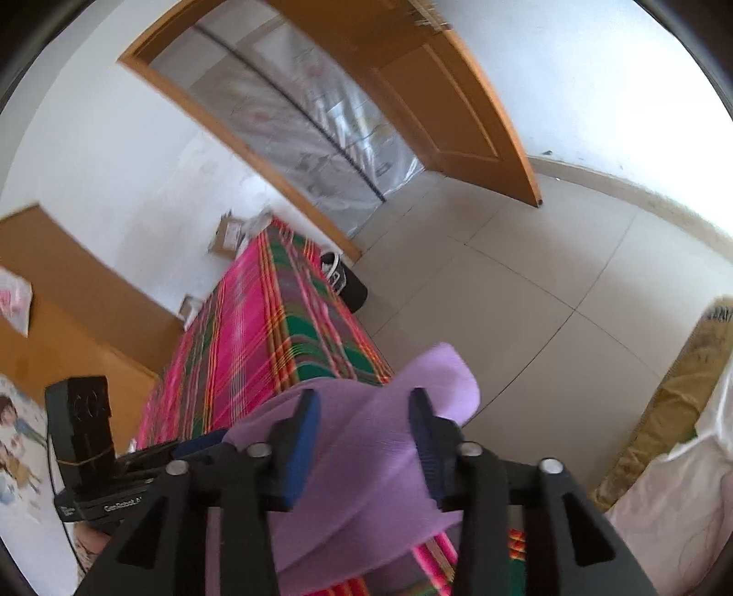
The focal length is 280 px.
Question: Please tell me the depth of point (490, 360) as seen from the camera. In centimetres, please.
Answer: 84.0 cm

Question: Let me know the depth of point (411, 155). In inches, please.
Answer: 70.2 in

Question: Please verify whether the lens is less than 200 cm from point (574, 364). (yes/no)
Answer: yes

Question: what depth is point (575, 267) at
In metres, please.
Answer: 0.768 m

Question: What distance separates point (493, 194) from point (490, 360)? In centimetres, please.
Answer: 89.8 cm

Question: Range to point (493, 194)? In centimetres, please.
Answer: 122.3 cm

